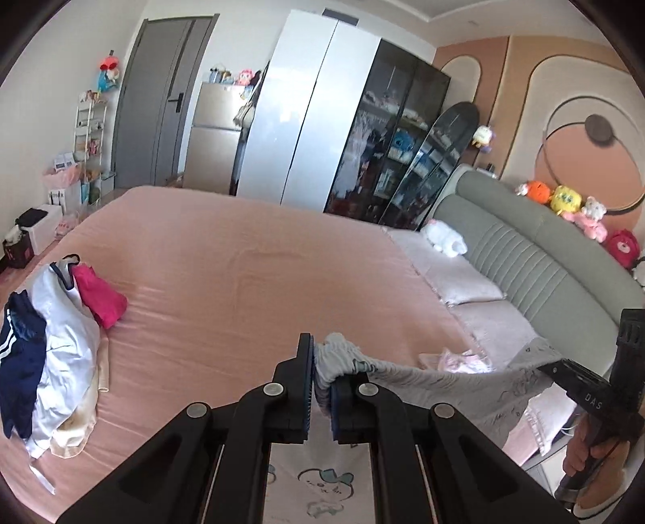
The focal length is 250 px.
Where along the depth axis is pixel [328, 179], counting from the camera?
Looks like 196.1 cm.

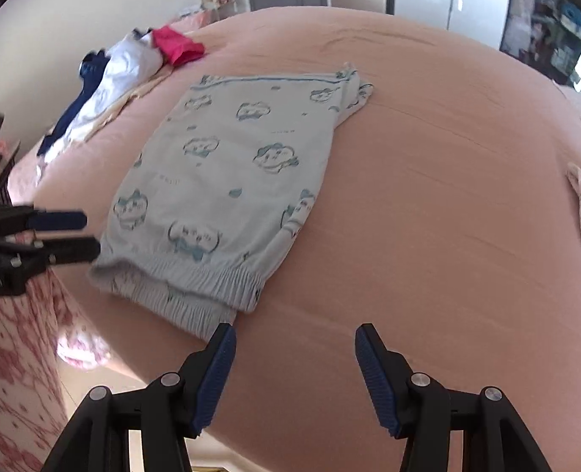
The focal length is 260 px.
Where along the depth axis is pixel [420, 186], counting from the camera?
Looks like 19.4 cm.

